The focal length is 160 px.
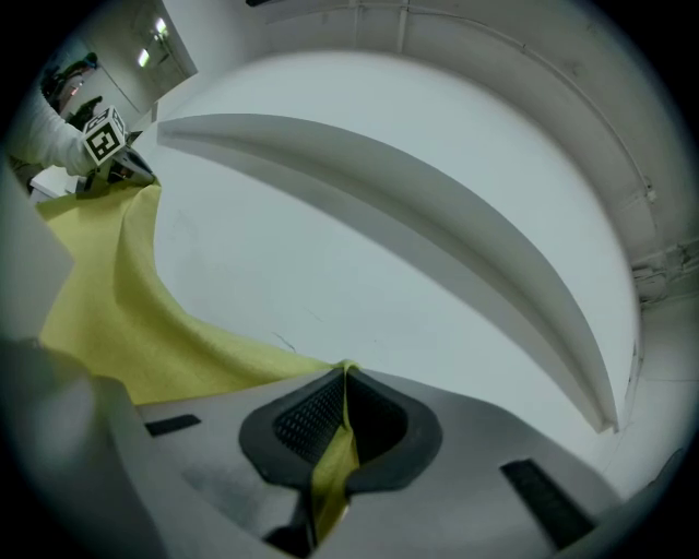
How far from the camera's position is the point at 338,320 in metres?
0.382

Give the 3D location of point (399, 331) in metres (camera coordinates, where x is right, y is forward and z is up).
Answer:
(0.117, 0.376, -0.116)

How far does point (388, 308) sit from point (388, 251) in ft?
0.481

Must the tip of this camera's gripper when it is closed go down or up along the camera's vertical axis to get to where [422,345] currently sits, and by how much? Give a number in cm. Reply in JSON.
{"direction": "down", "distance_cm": 10.0}

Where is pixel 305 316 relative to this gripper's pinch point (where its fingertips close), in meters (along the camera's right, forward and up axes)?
(-0.101, 0.278, -0.027)

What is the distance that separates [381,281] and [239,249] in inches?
16.17

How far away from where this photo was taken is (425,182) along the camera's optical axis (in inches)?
13.17

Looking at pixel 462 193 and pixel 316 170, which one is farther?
pixel 316 170

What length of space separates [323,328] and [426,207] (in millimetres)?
412

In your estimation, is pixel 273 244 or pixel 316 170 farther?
pixel 316 170

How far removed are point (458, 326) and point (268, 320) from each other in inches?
19.14

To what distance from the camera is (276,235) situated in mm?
430

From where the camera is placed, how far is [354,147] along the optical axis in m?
0.351

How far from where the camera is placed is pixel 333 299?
393 millimetres

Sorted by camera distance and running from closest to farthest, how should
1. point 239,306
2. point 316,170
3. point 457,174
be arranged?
point 457,174 < point 239,306 < point 316,170

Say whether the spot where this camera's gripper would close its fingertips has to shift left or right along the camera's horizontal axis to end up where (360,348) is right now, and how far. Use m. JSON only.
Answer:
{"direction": "right", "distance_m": 0.032}

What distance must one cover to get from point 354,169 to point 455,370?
620 mm

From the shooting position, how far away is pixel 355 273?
406mm

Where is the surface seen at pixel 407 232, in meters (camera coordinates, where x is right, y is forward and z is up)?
(0.160, 0.431, 0.141)

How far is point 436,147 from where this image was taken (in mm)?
296

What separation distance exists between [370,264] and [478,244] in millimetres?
312

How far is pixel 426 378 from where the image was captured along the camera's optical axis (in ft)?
1.150

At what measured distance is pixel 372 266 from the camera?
410 millimetres

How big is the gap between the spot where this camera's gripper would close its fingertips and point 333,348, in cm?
28.2

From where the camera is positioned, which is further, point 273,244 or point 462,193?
point 273,244

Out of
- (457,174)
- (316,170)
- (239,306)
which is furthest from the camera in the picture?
(316,170)

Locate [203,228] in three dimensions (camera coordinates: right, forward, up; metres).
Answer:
(-0.505, 0.442, 0.187)
